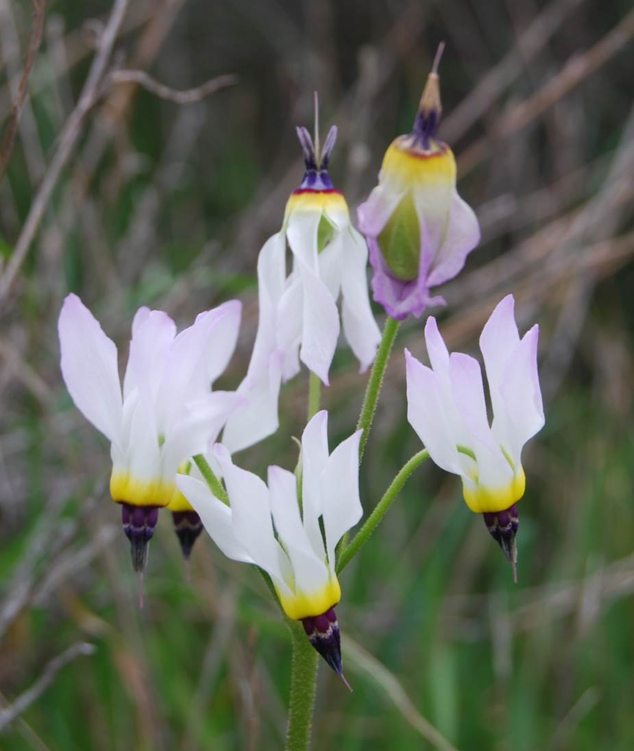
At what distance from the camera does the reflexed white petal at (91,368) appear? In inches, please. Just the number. 5.5
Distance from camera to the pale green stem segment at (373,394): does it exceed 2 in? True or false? true
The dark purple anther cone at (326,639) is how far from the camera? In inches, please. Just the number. 5.3
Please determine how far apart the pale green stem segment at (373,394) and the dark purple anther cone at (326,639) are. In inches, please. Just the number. 0.9
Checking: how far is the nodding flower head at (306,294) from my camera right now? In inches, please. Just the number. 5.6
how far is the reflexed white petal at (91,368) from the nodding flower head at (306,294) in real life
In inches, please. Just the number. 0.8
